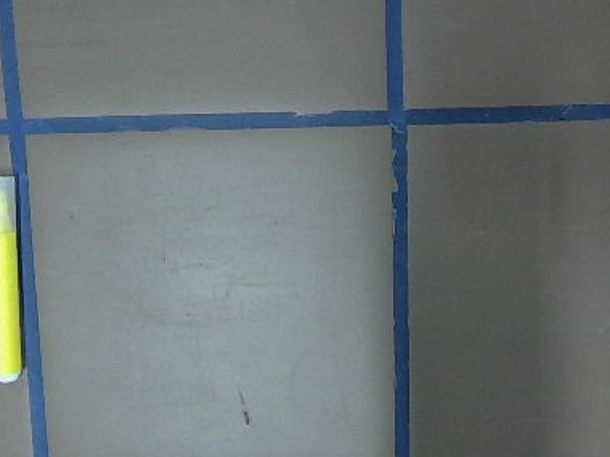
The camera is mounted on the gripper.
Operator: Estimate depth: pixel (508,392).
(A) 68.6 cm
(B) 97.7 cm
(C) 33.7 cm
(D) 48.1 cm
Robot: D
Operator: Depth estimate for pixel (101,276), please.
(A) 78.2 cm
(B) 48.9 cm
Robot: B
Operator: Pixel (20,307) is how far from pixel (5,159)?
(A) 98.8 cm
(B) 9.6 cm
(C) 20.8 cm
(D) 45.4 cm
Robot: B
Operator: Determine the distance from pixel (508,392) to pixel (429,390).
(A) 5.1 cm
(B) 1.1 cm
(C) 2.4 cm
(D) 0.5 cm
Robot: A
Operator: Find the depth of pixel (126,129).
(A) 47.4 cm
(B) 30.6 cm
Robot: A
Operator: Report the depth value at pixel (5,159).
(A) 48.2 cm
(B) 23.3 cm
Robot: A
Operator: Report the depth value at pixel (10,105).
(A) 47.7 cm
(B) 21.8 cm
(C) 104.4 cm
Robot: A
Operator: Estimate the camera's range to pixel (429,390).
(A) 48.4 cm
(B) 25.4 cm
(C) 92.5 cm
Robot: A
